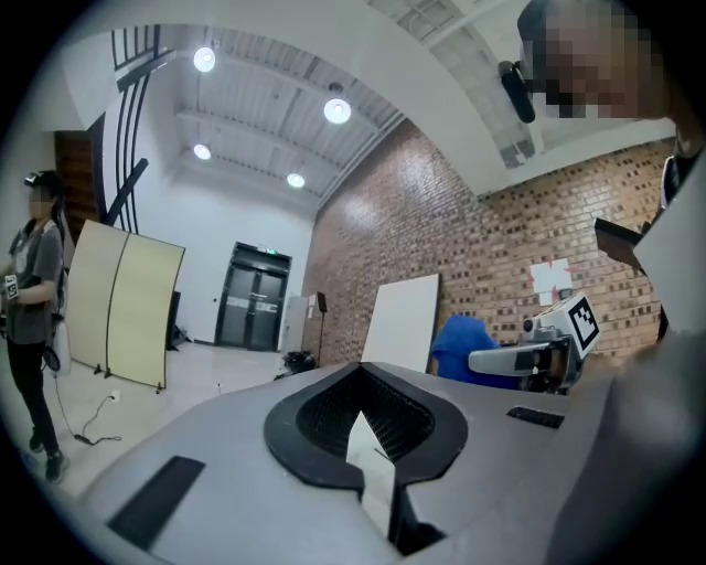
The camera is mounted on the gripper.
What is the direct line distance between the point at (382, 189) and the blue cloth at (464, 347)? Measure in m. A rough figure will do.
About 3.3 metres.
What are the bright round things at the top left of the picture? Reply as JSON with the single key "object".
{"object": "ceiling lights"}
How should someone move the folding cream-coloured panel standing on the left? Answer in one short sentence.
Hold it upright with both hands and move it slowly so that it doesn't tip over.
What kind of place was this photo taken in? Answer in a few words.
A large, high-ceilinged indoor room
